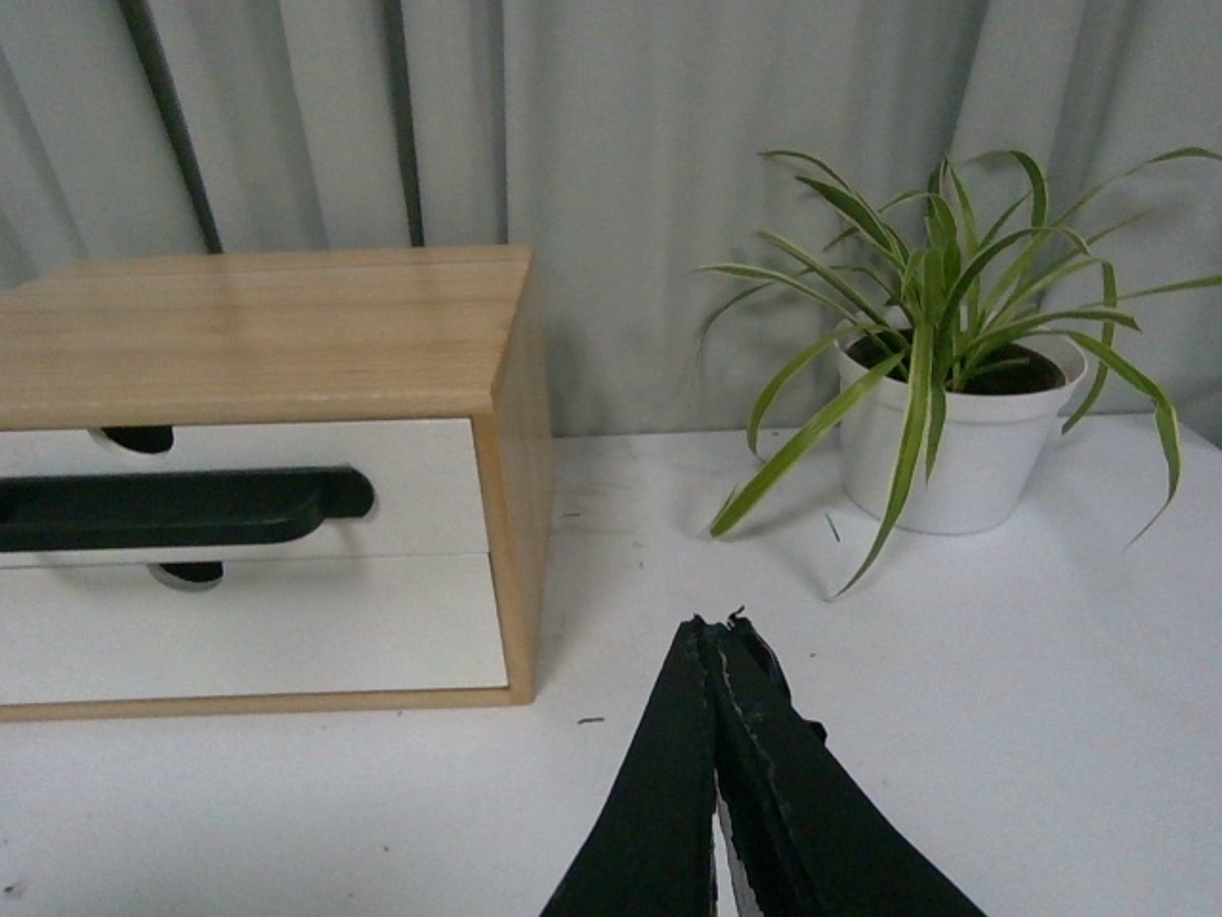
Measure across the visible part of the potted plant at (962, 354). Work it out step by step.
Physical span ≈ 27.6 cm
Endpoints: (961, 164), (963, 529)
Apparent span = sqrt((963 - 961)^2 + (529 - 164)^2) = 365 px
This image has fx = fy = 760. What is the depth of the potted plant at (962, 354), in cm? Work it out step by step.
Distance = focal length * physical span / apparent span = 760 * 27.6 / 365 = 57.5 cm
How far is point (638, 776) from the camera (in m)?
0.071
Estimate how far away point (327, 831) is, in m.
0.388
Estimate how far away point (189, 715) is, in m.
0.453
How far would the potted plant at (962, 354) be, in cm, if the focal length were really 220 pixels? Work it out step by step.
Distance = focal length * physical span / apparent span = 220 * 27.6 / 365 = 16.6 cm
